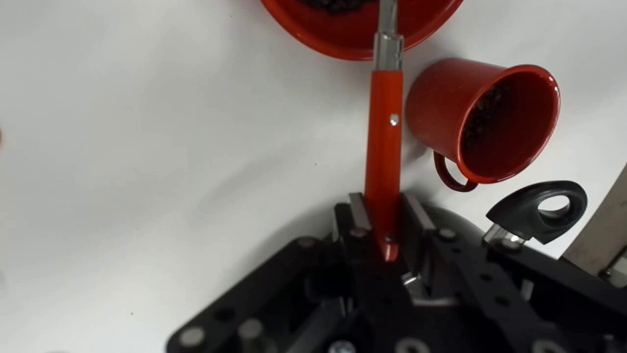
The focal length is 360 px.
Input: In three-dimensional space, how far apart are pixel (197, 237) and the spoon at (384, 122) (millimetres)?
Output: Approximately 219mm
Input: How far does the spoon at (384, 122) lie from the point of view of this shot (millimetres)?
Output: Approximately 156mm
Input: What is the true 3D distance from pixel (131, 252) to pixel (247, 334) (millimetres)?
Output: Approximately 257mm
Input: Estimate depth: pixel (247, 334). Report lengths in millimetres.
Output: Approximately 84mm
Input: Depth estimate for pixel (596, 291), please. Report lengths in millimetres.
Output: Approximately 100mm
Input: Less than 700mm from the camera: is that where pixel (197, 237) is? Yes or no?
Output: Yes
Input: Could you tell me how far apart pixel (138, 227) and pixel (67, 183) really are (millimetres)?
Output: Approximately 60mm
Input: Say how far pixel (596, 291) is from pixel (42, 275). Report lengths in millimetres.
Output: Approximately 349mm
